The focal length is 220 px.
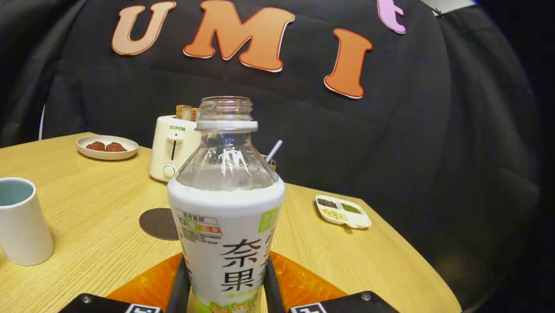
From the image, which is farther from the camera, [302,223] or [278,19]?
[278,19]

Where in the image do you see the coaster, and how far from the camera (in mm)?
(158, 224), 255 mm

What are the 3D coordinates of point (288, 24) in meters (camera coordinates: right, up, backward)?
(0.064, 0.486, -0.590)

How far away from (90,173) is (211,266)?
408mm

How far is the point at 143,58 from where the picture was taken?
0.58 meters

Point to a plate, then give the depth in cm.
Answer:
(108,146), 45.2 cm

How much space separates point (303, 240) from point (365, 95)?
0.55m

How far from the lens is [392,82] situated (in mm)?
653

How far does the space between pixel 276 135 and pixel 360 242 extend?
1.369 feet

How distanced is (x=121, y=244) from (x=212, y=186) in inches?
8.31

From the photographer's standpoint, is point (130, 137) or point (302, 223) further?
point (130, 137)

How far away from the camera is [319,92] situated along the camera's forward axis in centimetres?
63.9

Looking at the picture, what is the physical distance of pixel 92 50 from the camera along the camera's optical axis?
0.55 metres

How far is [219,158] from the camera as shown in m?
0.09

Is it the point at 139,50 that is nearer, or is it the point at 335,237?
the point at 335,237

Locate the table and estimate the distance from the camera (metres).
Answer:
(88,235), 0.169 metres

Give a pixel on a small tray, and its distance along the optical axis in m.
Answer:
(343, 212), 0.481 m

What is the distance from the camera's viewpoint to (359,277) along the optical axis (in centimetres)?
26.2

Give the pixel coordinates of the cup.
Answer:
(15,222)

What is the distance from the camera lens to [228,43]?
1.927 feet

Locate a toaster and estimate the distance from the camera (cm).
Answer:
[173, 148], 38.5 cm

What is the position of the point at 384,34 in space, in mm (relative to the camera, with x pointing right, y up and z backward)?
(445, 520, -627)

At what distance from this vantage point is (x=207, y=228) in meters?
0.08
